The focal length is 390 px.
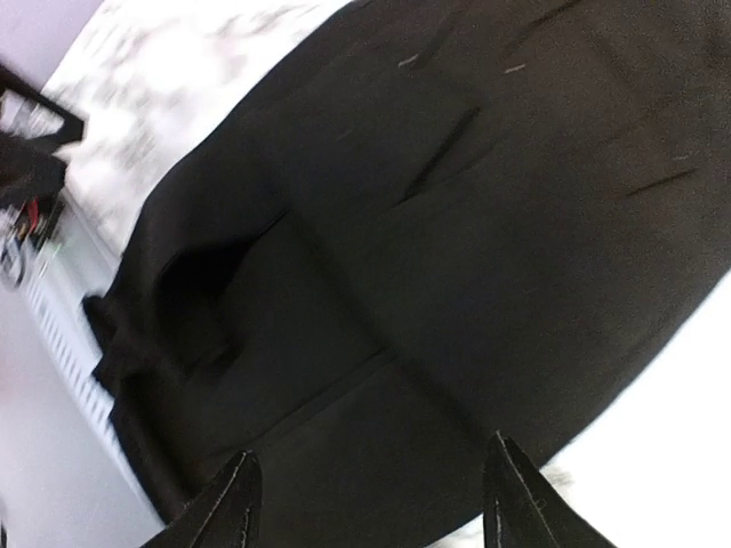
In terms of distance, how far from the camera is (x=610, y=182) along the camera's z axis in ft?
0.504

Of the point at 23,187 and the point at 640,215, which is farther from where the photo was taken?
the point at 640,215

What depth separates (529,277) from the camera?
162 mm

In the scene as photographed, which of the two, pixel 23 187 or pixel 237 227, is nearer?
pixel 23 187

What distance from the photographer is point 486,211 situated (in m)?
0.171

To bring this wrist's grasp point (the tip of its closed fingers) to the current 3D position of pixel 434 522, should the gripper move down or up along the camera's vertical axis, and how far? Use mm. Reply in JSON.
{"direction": "down", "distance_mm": 68}

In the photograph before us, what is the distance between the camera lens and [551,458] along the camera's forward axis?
0.488ft

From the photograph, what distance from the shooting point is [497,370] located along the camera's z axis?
0.161 m

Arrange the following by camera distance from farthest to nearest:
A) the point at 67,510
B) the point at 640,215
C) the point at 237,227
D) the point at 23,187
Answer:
1. the point at 67,510
2. the point at 237,227
3. the point at 640,215
4. the point at 23,187

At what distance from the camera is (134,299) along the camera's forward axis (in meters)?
0.217

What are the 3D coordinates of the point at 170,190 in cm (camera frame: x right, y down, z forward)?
(-10.6, -4.6, 20.6)

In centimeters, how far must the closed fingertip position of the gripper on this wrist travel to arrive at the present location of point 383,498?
9.5

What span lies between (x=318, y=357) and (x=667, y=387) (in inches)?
6.78

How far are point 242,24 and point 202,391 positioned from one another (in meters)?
0.265

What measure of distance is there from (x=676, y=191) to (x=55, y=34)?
0.686 m

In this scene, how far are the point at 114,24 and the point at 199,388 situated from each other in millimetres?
427

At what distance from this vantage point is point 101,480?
9.53 inches

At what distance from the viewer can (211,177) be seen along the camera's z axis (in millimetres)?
220

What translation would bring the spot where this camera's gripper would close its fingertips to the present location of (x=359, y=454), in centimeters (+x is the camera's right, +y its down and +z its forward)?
(0.0, 3.6, 8.1)

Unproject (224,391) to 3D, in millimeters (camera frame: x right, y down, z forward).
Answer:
(-73, 67, 204)

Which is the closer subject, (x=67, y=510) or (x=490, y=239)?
(x=490, y=239)

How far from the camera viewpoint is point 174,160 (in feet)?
0.833

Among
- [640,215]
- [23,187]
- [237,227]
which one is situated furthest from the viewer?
[237,227]

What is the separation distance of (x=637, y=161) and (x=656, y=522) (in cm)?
17.9

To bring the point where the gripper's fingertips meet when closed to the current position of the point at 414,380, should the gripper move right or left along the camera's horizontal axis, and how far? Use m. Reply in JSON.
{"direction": "right", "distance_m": 0.025}

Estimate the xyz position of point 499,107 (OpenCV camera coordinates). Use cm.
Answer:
(7.1, -8.0, 17.4)

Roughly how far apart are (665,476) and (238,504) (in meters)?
0.190
